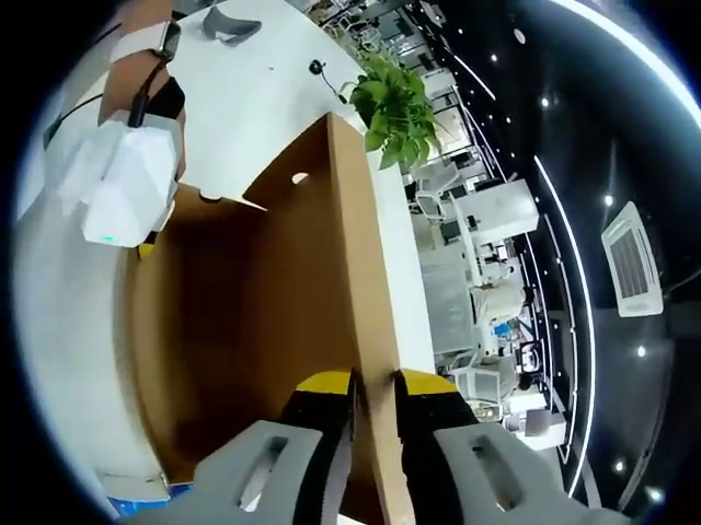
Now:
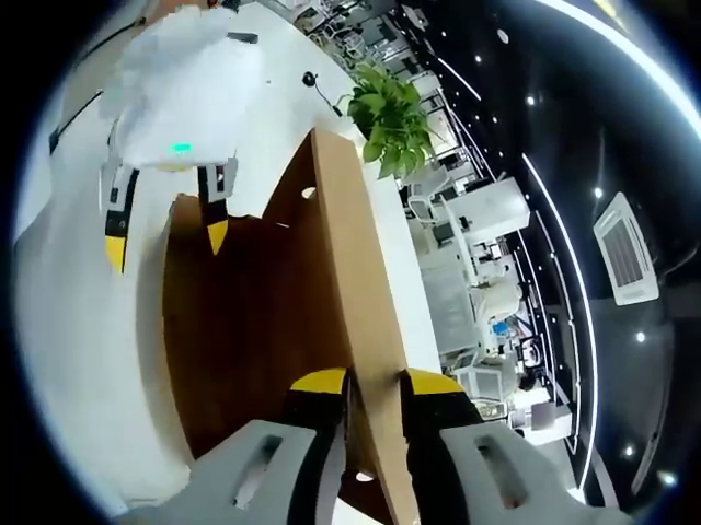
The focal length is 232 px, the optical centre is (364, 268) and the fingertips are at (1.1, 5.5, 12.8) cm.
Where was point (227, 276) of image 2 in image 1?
[207, 260]
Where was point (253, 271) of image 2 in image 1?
[232, 256]
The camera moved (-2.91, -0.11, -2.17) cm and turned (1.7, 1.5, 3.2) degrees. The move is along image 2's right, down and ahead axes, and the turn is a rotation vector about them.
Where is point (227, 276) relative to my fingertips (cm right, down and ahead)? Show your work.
In image 1: (207, 260)
Lens distortion: too large to triangulate
Estimated depth ≈ 27.4 cm
Right of the camera ≈ -18.6 cm
Down from the camera ≈ 1.1 cm
From the fingertips = (right, down, depth) - fingertips = (-18.6, 1.1, 27.4) - (1.1, 5.5, 12.8) = (-19.7, -4.4, 14.6) cm
Between the fingers? no
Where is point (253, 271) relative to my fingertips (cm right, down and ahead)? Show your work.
In image 1: (232, 256)
Lens distortion: too large to triangulate
Estimated depth ≈ 28.9 cm
Right of the camera ≈ -15.1 cm
Down from the camera ≈ 0.5 cm
From the fingertips = (right, down, depth) - fingertips = (-15.1, 0.5, 28.9) - (1.1, 5.5, 12.8) = (-16.2, -5.0, 16.1) cm
Between the fingers? no
